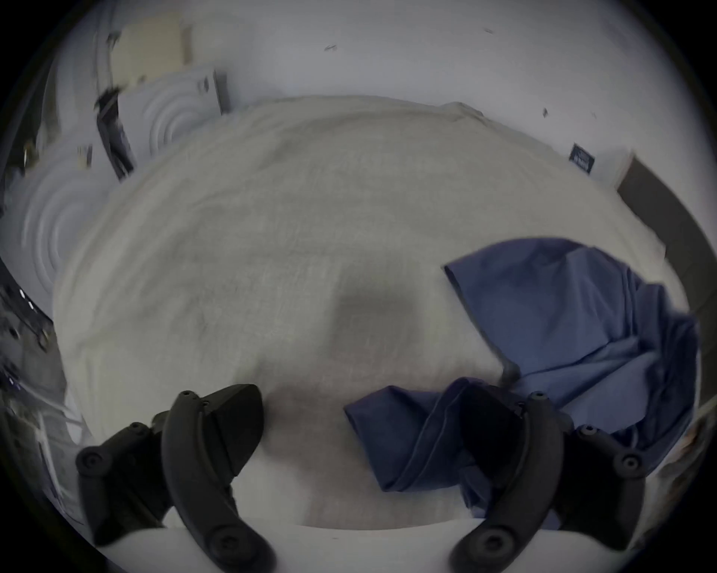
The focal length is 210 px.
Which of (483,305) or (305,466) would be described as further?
(483,305)

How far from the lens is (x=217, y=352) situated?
0.323ft

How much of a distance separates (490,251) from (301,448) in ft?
0.55

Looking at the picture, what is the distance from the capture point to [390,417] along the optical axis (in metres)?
0.08

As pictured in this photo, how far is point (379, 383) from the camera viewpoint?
94mm

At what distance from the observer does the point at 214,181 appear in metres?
0.19

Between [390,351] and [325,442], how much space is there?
0.06 m

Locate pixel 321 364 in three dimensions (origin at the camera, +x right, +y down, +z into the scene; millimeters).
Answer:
(-18, 38, 99)

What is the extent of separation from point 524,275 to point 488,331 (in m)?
0.06

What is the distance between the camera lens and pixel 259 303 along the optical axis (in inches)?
4.54

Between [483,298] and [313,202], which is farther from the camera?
[313,202]

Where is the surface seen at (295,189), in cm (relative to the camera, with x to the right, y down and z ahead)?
(-5.7, -8.7, 17.3)

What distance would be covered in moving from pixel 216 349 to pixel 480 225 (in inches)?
8.33

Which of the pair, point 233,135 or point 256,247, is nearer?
point 256,247

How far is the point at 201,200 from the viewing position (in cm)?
17.2

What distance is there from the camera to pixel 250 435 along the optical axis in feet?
0.23

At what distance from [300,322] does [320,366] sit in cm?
2.6

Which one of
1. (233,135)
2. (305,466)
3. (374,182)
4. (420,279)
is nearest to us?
(305,466)

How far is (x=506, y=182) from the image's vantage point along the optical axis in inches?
8.61

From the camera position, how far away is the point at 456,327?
11.0 centimetres

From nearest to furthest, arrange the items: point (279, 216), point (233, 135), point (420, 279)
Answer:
point (420, 279)
point (279, 216)
point (233, 135)

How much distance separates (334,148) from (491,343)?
25.8cm

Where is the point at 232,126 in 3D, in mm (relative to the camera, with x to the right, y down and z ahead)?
(-327, -417, 381)
